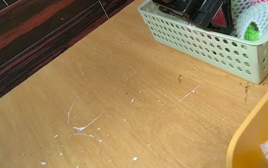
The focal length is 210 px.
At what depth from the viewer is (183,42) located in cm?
38.9

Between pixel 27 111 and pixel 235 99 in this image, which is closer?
pixel 235 99

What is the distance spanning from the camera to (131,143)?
0.333 m

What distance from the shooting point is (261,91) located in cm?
28.0

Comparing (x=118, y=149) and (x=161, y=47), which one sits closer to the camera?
(x=118, y=149)

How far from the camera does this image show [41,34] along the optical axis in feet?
2.339

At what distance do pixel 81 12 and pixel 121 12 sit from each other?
0.141 meters

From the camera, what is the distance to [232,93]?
0.302 meters

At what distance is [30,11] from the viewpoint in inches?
26.54

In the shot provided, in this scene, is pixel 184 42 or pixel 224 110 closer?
pixel 224 110

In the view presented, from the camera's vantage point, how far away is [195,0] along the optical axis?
0.278 meters

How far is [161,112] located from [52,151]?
202 mm

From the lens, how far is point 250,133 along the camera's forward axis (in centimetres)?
19.6

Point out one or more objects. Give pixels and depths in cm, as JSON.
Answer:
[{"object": "green basket", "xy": [210, 47], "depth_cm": 32.1}]

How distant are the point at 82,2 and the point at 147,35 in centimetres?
32.7

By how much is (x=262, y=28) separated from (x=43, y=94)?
0.495 metres

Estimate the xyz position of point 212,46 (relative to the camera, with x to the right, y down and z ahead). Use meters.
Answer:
(0.128, -0.057, 0.320)

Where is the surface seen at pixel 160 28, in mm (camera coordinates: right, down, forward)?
(58, -108, 424)
